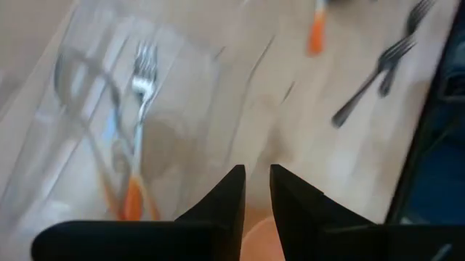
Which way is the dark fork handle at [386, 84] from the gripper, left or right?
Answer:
right
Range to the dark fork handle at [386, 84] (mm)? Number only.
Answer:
348
